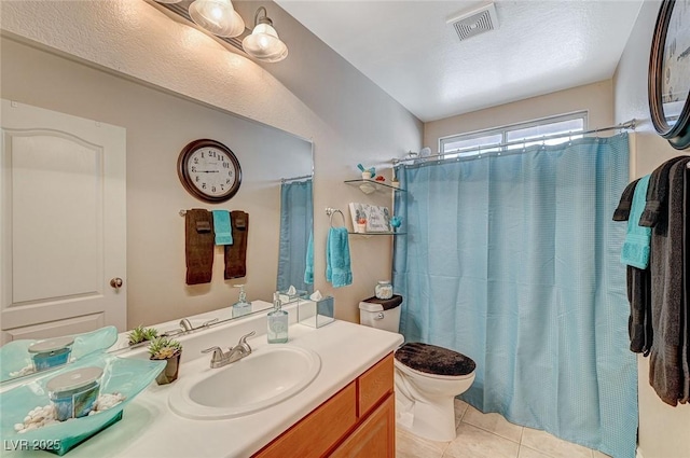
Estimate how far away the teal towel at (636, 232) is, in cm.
111.4
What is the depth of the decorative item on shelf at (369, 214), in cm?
214.8
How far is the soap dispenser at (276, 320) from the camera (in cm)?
124.4
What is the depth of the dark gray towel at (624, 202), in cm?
126.4
